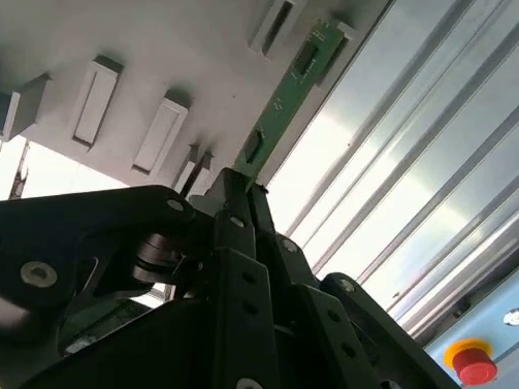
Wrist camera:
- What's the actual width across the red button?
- 0.027m
